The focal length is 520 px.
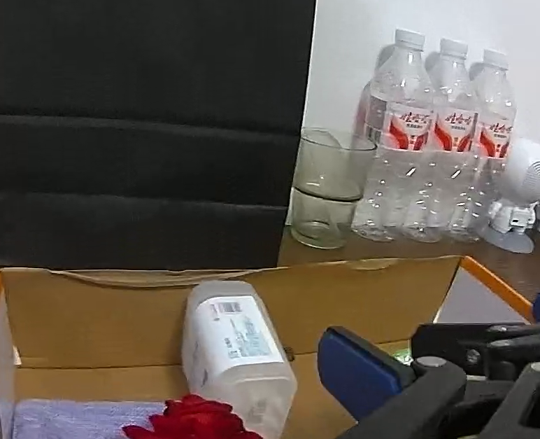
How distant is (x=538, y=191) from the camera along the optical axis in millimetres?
592

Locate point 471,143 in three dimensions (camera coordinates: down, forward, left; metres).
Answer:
(-0.081, 0.556, -0.232)

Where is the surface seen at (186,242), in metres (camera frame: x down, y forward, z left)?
(0.019, 0.431, 0.069)

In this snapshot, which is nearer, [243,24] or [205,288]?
[205,288]

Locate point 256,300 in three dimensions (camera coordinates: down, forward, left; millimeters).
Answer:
(45, 290, 7)

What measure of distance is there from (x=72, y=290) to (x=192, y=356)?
0.253ft

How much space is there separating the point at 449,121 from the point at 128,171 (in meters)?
0.342

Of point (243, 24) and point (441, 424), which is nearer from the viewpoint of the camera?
point (441, 424)

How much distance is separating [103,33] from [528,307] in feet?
1.173

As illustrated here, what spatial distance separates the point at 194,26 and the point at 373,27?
239mm

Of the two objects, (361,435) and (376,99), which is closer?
(361,435)

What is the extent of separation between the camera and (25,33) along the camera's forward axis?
336 millimetres

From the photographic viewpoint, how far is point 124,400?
282mm

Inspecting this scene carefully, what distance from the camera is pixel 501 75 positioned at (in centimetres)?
55.2

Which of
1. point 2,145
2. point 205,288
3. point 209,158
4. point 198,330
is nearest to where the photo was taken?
point 198,330

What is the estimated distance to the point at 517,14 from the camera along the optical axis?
0.569 m

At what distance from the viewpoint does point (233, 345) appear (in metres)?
0.248

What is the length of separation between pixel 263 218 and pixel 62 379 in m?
0.218

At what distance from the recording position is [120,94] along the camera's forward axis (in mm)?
375

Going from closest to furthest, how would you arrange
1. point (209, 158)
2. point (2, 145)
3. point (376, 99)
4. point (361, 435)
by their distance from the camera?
1. point (361, 435)
2. point (2, 145)
3. point (209, 158)
4. point (376, 99)

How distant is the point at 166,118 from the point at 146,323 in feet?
0.547

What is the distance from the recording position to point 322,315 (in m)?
0.348

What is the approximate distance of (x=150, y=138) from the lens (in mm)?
394
